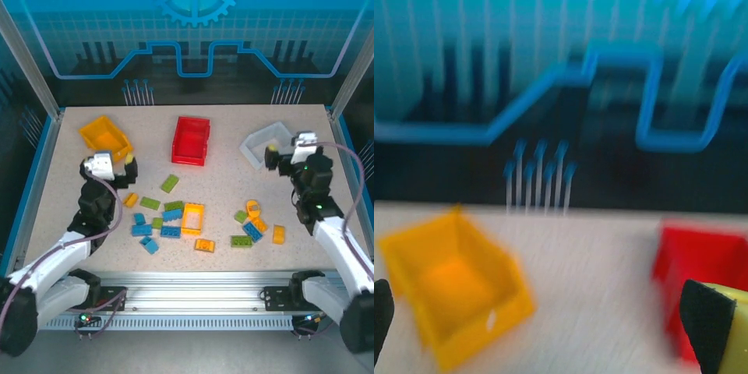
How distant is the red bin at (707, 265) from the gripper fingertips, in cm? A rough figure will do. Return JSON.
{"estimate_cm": 42}
